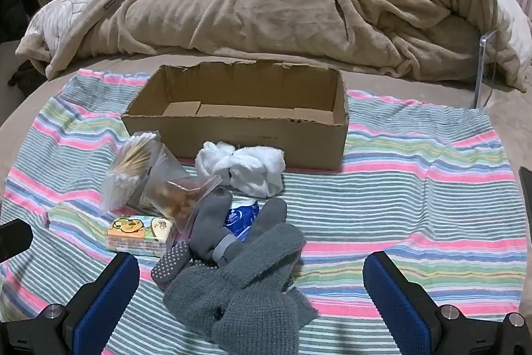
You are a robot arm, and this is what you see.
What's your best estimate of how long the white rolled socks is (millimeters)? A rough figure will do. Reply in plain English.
End to end, the white rolled socks spans about 91 millimetres.

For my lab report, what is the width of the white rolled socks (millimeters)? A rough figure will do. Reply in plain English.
The breadth of the white rolled socks is about 43 millimetres.

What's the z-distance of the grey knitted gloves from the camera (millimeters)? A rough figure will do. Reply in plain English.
The depth of the grey knitted gloves is 157 millimetres.

